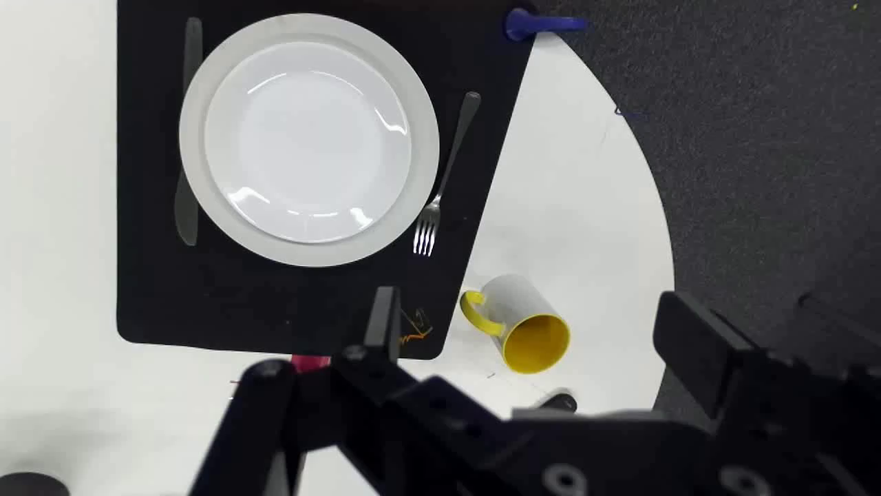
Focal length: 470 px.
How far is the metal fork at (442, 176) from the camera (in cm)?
51.7
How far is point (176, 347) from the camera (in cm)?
53.0
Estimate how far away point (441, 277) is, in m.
0.572
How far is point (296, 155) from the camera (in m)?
0.463
